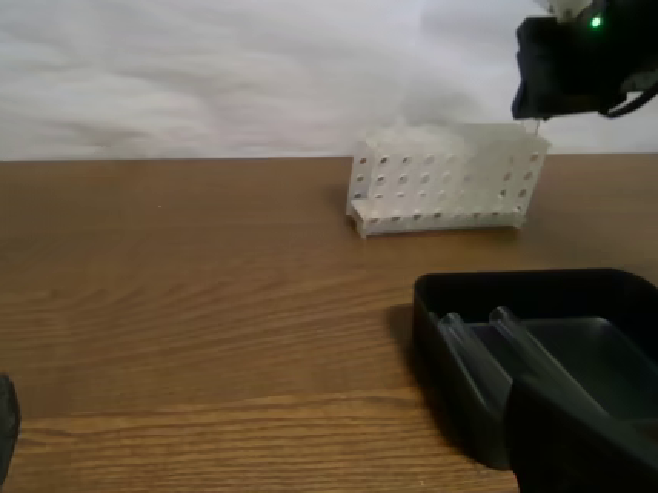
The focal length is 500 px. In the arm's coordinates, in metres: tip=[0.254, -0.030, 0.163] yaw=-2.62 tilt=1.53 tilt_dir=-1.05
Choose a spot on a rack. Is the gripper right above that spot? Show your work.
Rack: pixel (448, 180)
Spot straight below the gripper: below the picture
Offset right in the picture ≈ 0.177 m
Offset up in the picture ≈ 0.376 m
Picture right, in the arm's axes = (cos(yaw), sin(yaw)) = (cos(-2.62), sin(-2.62)) = (-0.867, -0.498)
Picture up, in the arm's axes = (-sin(yaw), cos(yaw)) = (0.498, -0.867)
Move = offset right * picture right + offset up * picture up = 0.177 * (-0.867, -0.498) + 0.376 * (0.498, -0.867) = (0.034, -0.414) m
Target = tip + move = (0.254, -0.030) + (0.034, -0.414) = (0.288, -0.444) m
Distance to move = sqrt(0.034^2 + (-0.414)^2) = 0.415 m
Lined up (within 0.02 m)? 0.415 >= 0.02, so no
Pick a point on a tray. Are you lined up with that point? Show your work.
Tray: pixel (618, 369)
Spot straight below the gripper: below the picture
Offset right in the picture ≈ 0.254 m
Offset up in the picture ≈ 0.192 m
Picture right, in the arm's axes = (cos(yaw), sin(yaw)) = (cos(-2.62), sin(-2.62)) = (-0.867, -0.498)
Picture up, in the arm's axes = (-sin(yaw), cos(yaw)) = (0.498, -0.867)
Move = offset right * picture right + offset up * picture up = 0.254 * (-0.867, -0.498) + 0.192 * (0.498, -0.867) = (-0.125, -0.293) m
Target = tip + move = (0.254, -0.030) + (-0.125, -0.293) = (0.129, -0.323) m
Distance to move = sqrt((-0.125)^2 + (-0.293)^2) = 0.319 m
Lined up (within 0.02 m)? 0.319 >= 0.02, so no
